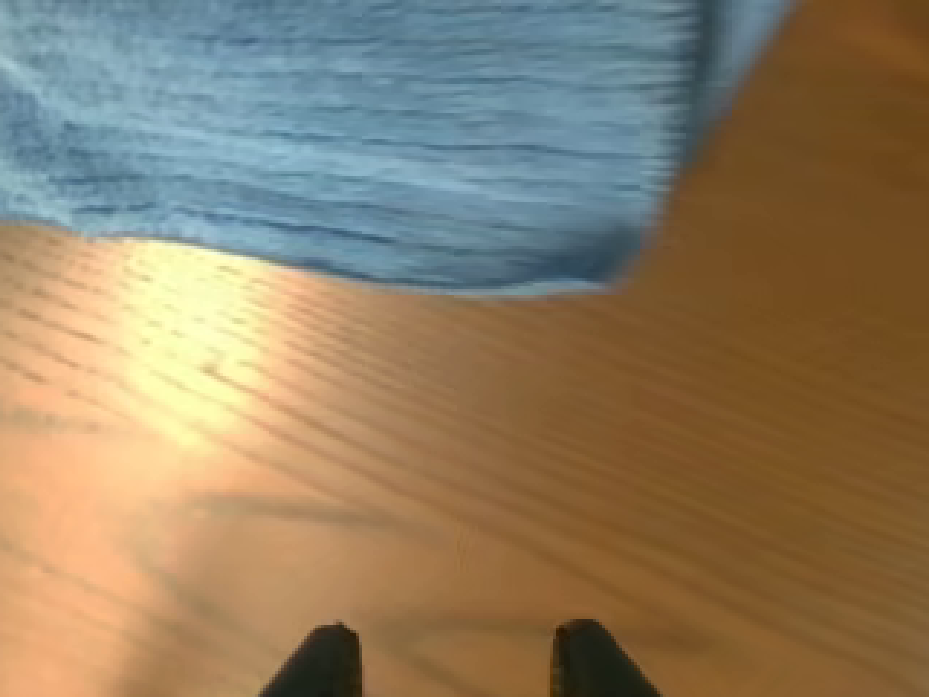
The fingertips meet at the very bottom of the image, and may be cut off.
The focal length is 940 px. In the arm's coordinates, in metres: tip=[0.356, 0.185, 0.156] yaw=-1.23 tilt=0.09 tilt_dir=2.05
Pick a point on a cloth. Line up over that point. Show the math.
Cloth: at (354, 53)
Where the gripper would land: (509, 211)
Offset right in the image ≈ -0.039 m
Offset up in the image ≈ 0.040 m
Image right, in the arm's axes = (cos(yaw), sin(yaw)) = (cos(-1.23), sin(-1.23)) = (0.334, -0.942)
Image up, in the arm's axes = (-sin(yaw), cos(yaw)) = (0.942, 0.334)
Move = offset right × image right + offset up × image up = -0.039 × (0.334, -0.942) + 0.040 × (0.942, 0.334) = (0.025, 0.050) m
Goal = tip + move = (0.356, 0.185) + (0.025, 0.050) = (0.381, 0.235) m
Length of the move = √(0.025² + 0.050²) = 0.056 m
Lined up before moving (within 0.02 m)? 0.056 ≥ 0.02, so no
